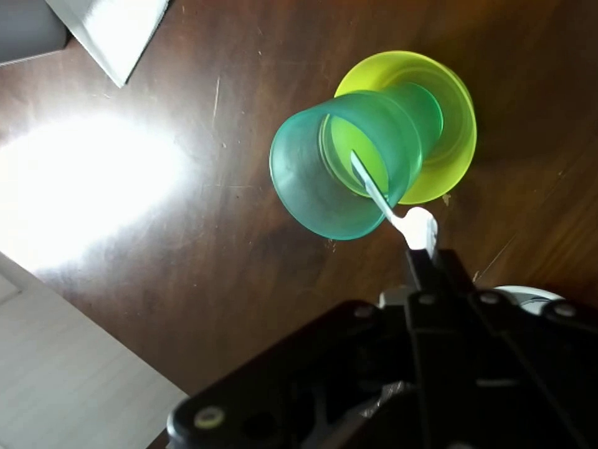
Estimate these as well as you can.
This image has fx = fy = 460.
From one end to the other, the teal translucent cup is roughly 0.133 m.
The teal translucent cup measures 0.084 m across.
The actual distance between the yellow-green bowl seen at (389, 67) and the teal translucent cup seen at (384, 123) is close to 0.096 m.
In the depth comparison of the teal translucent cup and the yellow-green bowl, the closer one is the teal translucent cup.
